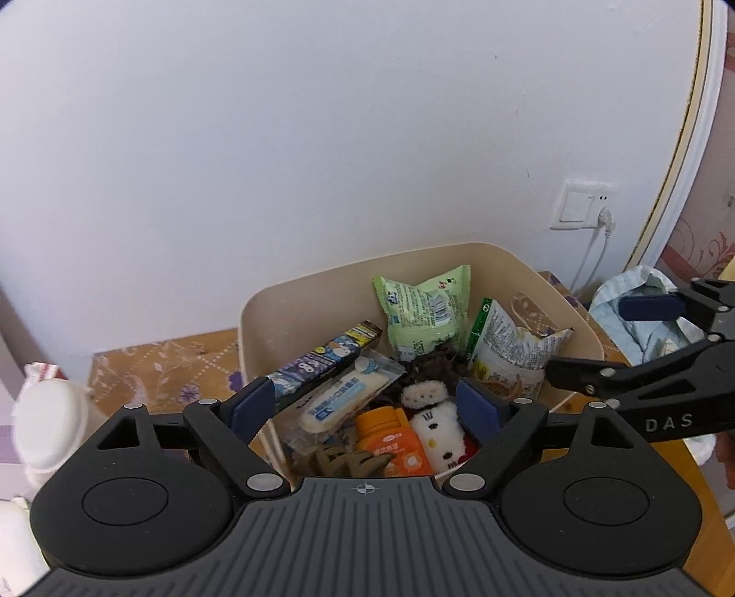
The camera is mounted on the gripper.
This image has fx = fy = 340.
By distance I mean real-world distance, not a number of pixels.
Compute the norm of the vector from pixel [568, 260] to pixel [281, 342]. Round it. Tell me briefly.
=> The distance is about 20 inches.
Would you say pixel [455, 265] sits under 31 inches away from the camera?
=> yes
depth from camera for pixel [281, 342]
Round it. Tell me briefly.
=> The camera is 12 inches from pixel [281, 342].
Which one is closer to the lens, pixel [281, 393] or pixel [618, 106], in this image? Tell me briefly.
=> Pixel [281, 393].
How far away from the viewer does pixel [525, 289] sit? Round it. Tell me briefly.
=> Pixel [525, 289] sits about 13 inches away.
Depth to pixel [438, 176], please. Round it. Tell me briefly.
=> Approximately 14 inches.
